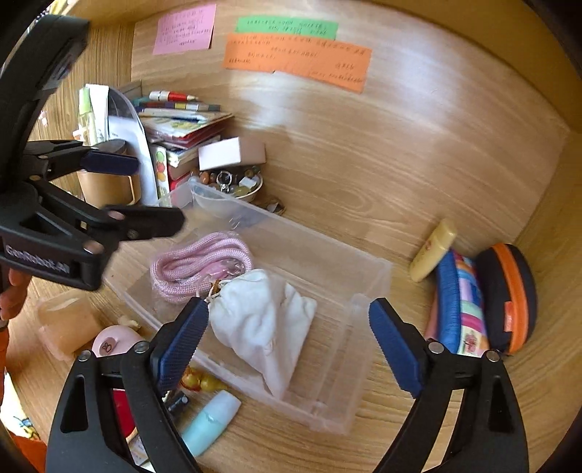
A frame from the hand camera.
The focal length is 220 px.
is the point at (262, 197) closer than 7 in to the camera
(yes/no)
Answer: no
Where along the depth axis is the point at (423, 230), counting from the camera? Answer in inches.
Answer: 11.7 in
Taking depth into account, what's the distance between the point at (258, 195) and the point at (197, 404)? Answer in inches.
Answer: 12.1 in
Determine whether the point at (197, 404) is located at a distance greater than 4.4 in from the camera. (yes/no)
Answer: yes
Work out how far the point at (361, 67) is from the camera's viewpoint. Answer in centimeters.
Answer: 20.1 cm
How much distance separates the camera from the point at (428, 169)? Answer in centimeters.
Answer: 24.4 cm
